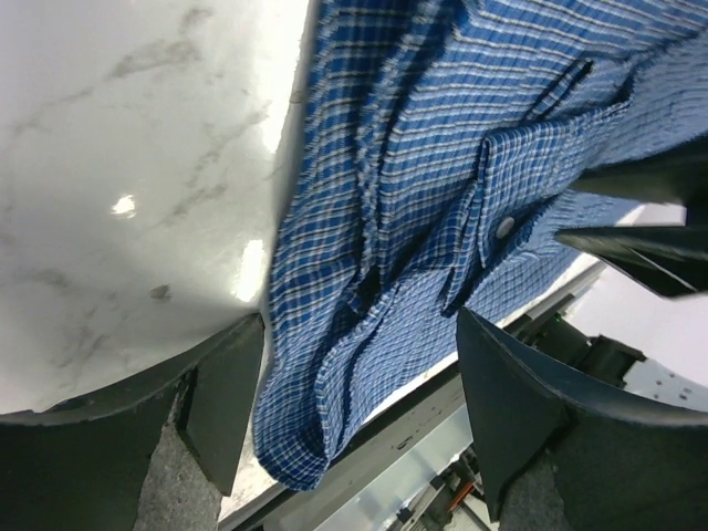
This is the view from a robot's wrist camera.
What's the depth to the spot at pixel x=370, y=410? -> 27 cm
How far away from the viewer does the spot at pixel x=180, y=478 sit? -> 8 cm
For the spot at pixel x=277, y=482 and the spot at pixel x=519, y=210, whose distance to the camera is larger? -> the spot at pixel x=277, y=482
What is the depth value of the spot at pixel x=416, y=402? -> 40 cm
Which one's further back, the spot at pixel x=537, y=270 or the spot at pixel x=330, y=267? -> the spot at pixel x=537, y=270
